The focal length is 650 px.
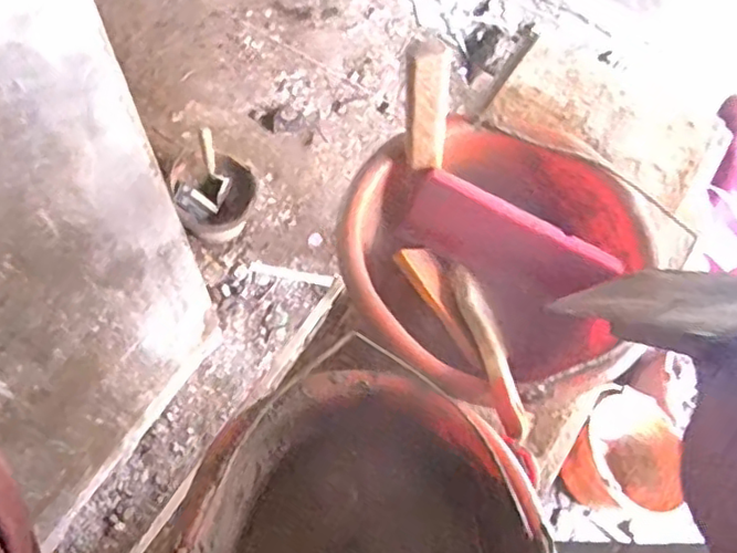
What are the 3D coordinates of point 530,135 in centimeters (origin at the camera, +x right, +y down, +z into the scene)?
(13.9, -12.1, 57.0)

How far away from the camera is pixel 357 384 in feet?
1.581

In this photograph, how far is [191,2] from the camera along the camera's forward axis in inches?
79.07

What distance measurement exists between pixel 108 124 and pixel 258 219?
104.6cm

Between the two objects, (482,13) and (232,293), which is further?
(482,13)

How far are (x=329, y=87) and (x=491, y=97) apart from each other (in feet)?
4.184

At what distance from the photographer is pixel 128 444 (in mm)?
1460

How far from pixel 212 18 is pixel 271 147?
493 mm

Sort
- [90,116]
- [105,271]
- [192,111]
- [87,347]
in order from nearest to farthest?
[90,116] < [105,271] < [87,347] < [192,111]

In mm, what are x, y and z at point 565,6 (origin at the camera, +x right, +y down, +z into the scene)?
(581, -803, 1975)

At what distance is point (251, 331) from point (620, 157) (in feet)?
3.758

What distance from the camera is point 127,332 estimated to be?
1.141m

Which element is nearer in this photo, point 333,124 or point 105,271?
point 105,271

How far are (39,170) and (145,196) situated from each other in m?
0.232

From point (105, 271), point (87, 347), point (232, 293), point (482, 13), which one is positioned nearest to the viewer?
point (105, 271)

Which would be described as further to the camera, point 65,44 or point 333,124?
point 333,124

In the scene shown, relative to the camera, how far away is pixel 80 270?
0.890 metres

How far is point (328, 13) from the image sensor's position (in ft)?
6.683

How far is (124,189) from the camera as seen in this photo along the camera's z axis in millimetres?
872

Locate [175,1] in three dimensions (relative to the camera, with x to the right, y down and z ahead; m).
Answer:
(-0.606, -0.860, 1.999)

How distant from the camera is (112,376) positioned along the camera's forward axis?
119.4 centimetres

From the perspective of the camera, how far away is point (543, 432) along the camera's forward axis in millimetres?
641

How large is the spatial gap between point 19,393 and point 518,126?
806 millimetres
